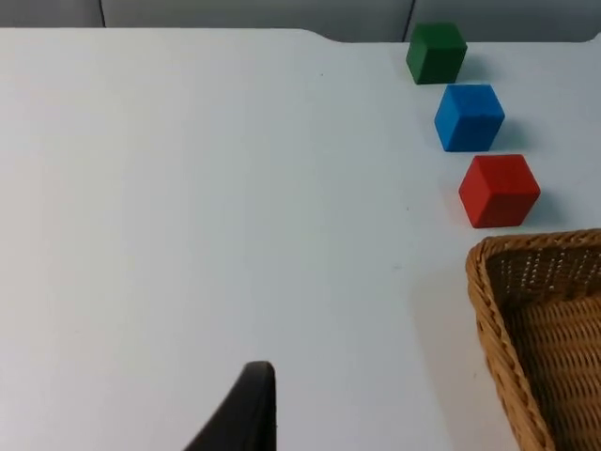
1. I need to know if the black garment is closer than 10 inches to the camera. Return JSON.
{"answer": null}
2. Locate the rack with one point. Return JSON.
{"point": null}
3. What's the length of the vector from the point at (x=149, y=131) to the blue cube at (x=469, y=116), in inches? Return JSON.
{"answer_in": 13}
